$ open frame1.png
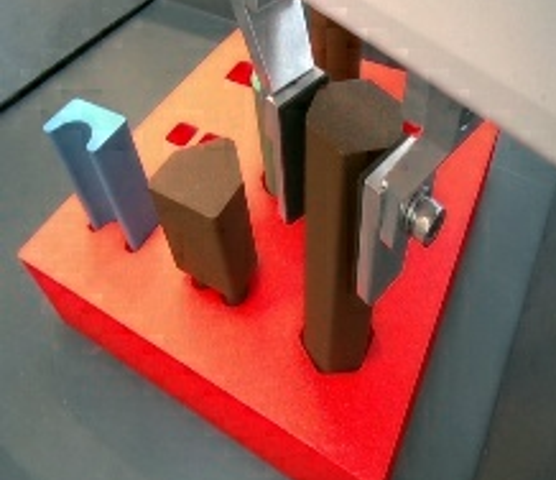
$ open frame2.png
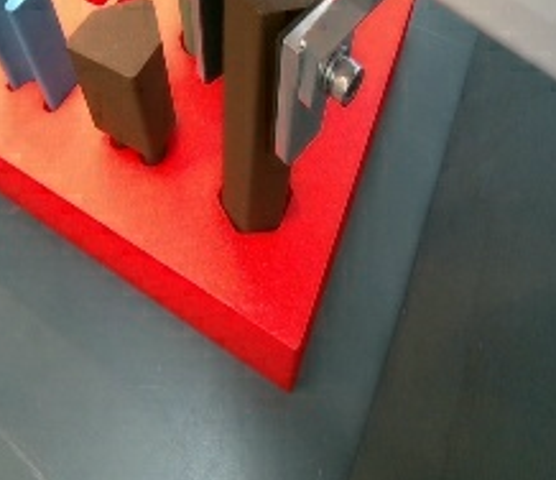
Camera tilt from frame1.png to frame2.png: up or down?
down
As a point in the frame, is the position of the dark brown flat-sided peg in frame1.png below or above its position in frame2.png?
below
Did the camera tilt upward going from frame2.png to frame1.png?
yes
